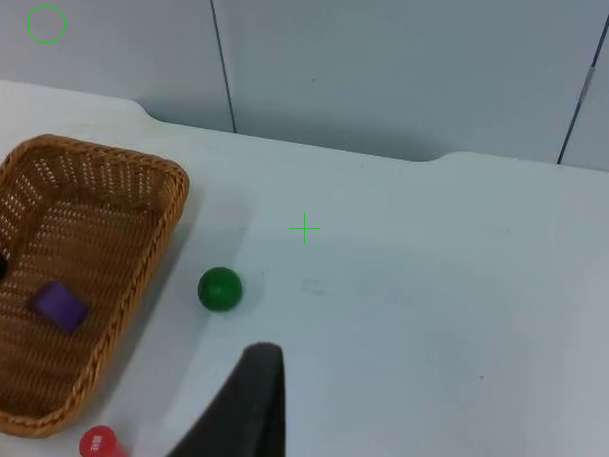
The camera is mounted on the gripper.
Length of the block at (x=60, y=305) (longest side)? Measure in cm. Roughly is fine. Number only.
5
